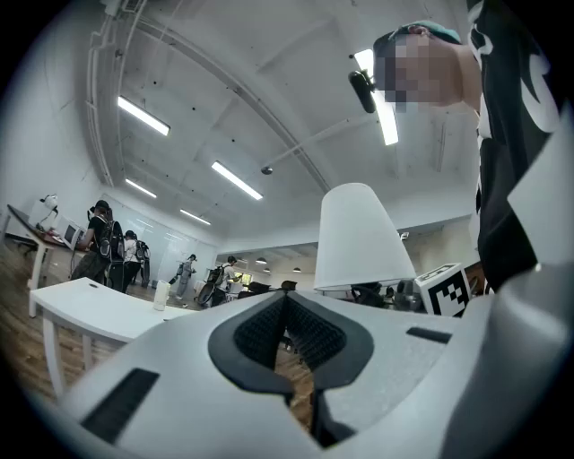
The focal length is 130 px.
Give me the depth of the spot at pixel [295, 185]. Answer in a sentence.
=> The estimated depth of the spot at pixel [295, 185] from the camera is 3.40 meters.
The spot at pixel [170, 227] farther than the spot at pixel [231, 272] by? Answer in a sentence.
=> How much farther the spot at pixel [170, 227] is than the spot at pixel [231, 272] from the camera: 1.63 meters.
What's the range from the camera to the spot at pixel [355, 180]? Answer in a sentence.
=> The image puts the spot at pixel [355, 180] at a depth of 2.82 meters.
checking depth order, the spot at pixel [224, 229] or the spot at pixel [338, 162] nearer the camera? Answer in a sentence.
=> Of the spot at pixel [224, 229] and the spot at pixel [338, 162], nearest the camera position is the spot at pixel [338, 162].
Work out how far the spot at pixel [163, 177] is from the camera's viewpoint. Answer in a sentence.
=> Looking through the camera, the spot at pixel [163, 177] is about 3.58 meters away.
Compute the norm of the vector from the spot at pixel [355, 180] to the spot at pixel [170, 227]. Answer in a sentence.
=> The 3D distance between the spot at pixel [355, 180] and the spot at pixel [170, 227] comes to 6.40 meters.
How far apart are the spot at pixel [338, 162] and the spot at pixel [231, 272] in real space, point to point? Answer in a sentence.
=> The spot at pixel [338, 162] and the spot at pixel [231, 272] sit about 3.23 meters from each other.
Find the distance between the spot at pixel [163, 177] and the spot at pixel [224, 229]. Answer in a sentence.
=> The estimated distance from the spot at pixel [224, 229] to the spot at pixel [163, 177] is 3.37 meters.
